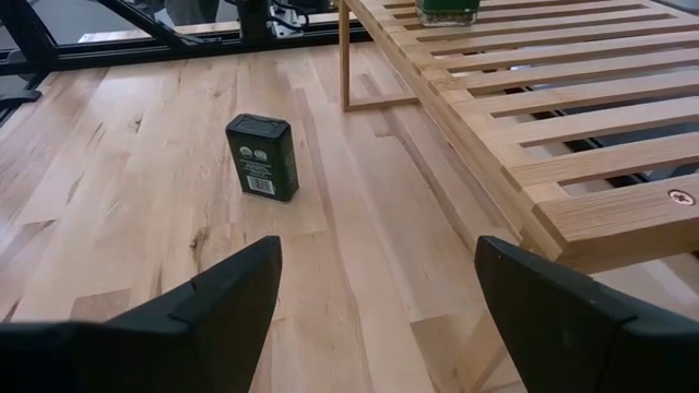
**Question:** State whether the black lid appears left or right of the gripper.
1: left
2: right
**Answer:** 1

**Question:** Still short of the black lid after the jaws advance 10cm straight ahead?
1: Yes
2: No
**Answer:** 1

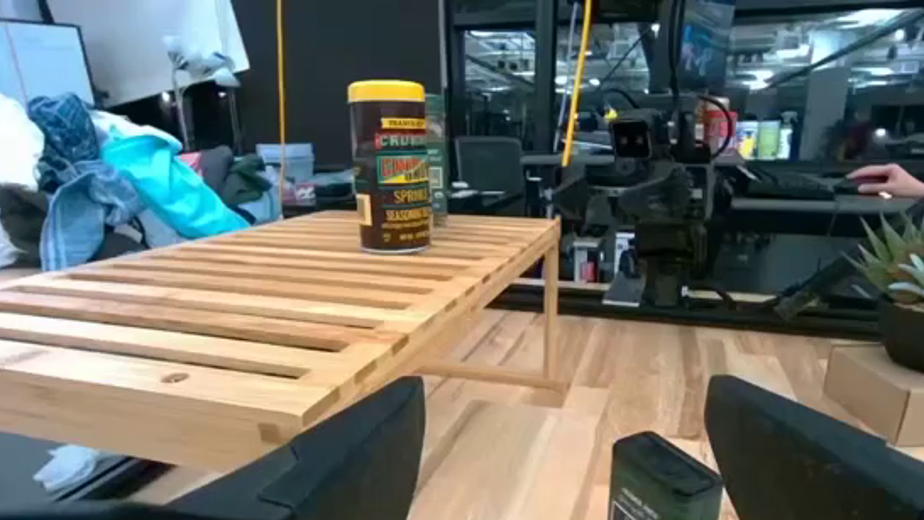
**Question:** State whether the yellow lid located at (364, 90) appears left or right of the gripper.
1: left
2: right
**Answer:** 1

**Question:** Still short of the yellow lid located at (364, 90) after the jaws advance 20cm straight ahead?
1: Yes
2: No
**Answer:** 1

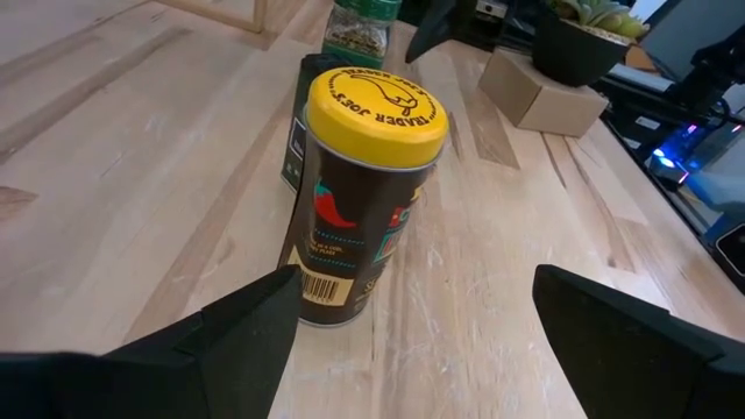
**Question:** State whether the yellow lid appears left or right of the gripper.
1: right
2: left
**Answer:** 2

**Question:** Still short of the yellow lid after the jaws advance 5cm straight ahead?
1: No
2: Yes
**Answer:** 1

